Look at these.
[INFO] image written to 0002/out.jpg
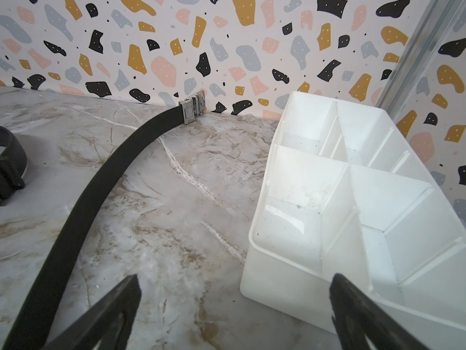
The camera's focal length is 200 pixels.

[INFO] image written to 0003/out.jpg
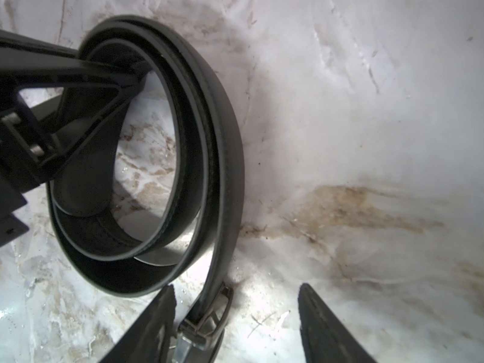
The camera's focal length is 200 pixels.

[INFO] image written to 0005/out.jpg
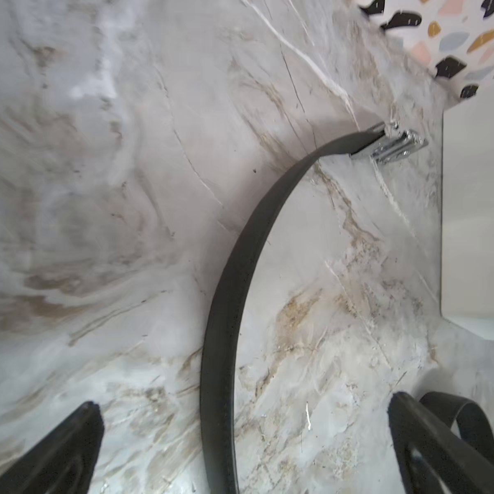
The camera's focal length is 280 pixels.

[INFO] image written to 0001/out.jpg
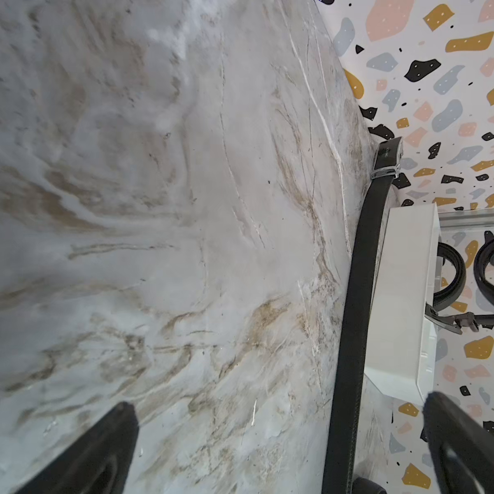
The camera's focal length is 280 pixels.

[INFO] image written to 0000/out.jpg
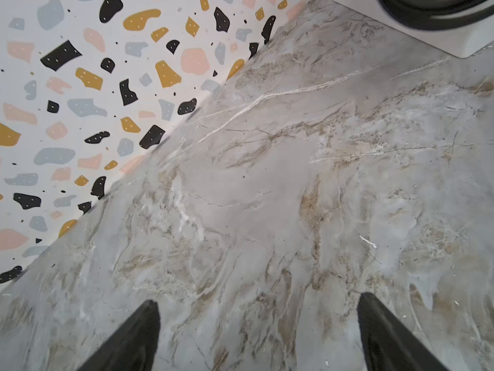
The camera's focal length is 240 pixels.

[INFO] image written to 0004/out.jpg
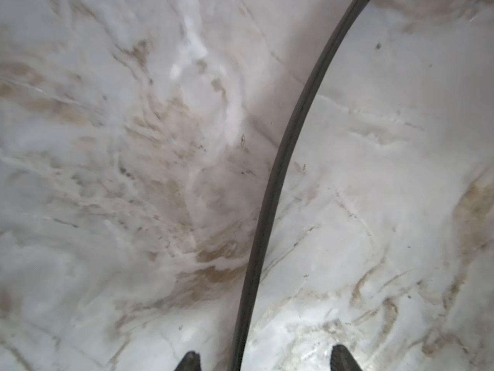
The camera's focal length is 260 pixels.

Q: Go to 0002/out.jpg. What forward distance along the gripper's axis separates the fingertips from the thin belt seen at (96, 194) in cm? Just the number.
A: 12.5
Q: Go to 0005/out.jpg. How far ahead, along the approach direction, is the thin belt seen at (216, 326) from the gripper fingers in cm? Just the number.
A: 6.7
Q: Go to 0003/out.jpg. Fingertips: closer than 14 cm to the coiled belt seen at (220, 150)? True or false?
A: true
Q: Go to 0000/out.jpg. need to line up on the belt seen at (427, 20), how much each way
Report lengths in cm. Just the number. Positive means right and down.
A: (+23.2, -12.0)
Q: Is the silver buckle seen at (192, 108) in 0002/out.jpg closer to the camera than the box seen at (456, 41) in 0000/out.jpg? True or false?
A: false
